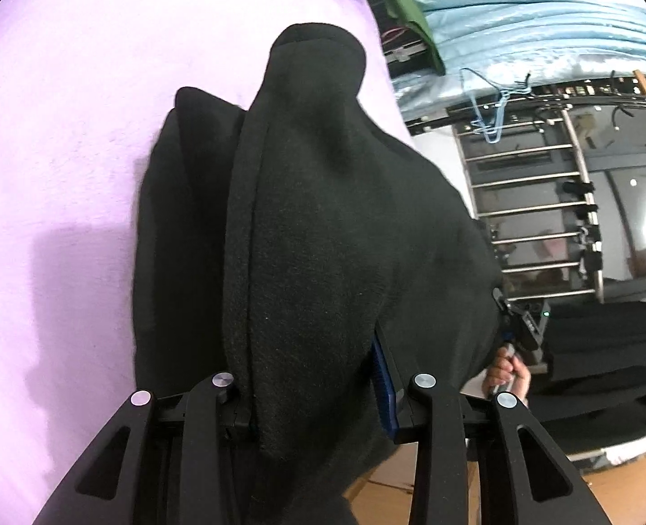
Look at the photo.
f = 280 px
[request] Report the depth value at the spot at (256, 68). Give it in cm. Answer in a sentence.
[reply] The distance from the camera to the spot at (256, 68) is 32.3cm.
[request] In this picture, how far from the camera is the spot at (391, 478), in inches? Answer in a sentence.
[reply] In this image, the depth of the spot at (391, 478) is roughly 39.0in.
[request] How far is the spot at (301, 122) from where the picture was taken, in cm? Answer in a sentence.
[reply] The depth of the spot at (301, 122) is 11.2cm.
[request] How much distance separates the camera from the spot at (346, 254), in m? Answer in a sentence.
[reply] The camera sees the spot at (346, 254) at a depth of 0.106m.
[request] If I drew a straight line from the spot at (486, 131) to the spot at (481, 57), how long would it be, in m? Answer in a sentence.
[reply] Between the spot at (486, 131) and the spot at (481, 57), the distance is 0.516m.
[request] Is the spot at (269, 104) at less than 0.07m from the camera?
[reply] No.
